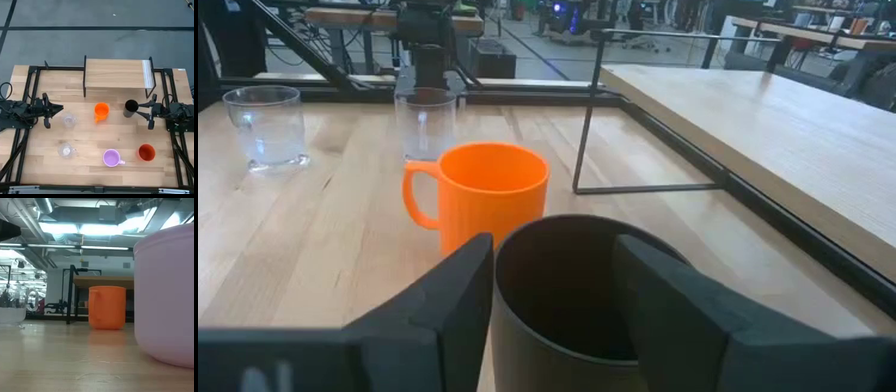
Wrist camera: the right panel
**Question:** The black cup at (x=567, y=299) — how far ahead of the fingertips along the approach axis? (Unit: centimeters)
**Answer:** 5.3 cm

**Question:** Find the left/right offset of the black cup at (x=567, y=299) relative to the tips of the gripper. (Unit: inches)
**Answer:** 0.5 in to the right

